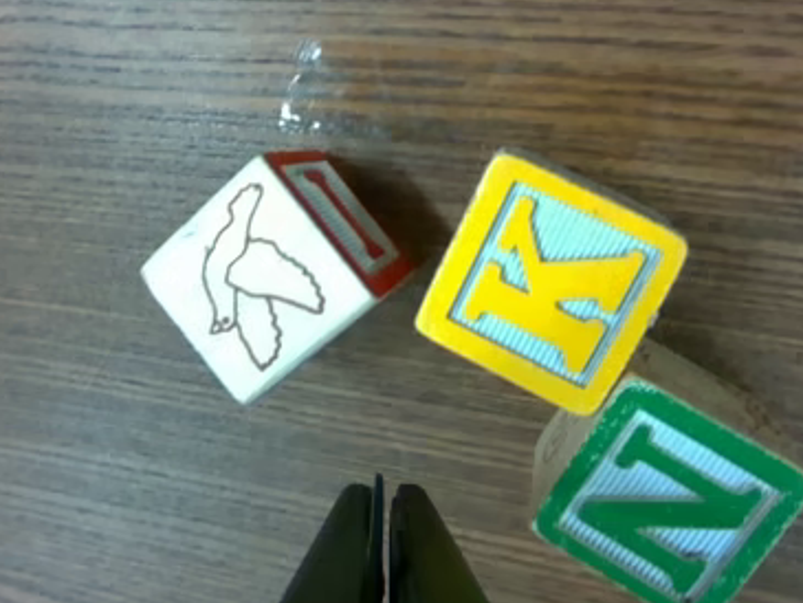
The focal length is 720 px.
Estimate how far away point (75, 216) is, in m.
0.155
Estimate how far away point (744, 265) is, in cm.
12.2
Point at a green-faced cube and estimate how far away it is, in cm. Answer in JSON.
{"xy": [672, 500], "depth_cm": 10.1}
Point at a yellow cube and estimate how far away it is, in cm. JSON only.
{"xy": [559, 267], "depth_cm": 10.0}
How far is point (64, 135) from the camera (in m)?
0.153
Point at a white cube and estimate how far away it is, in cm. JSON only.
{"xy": [282, 260], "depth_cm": 11.1}
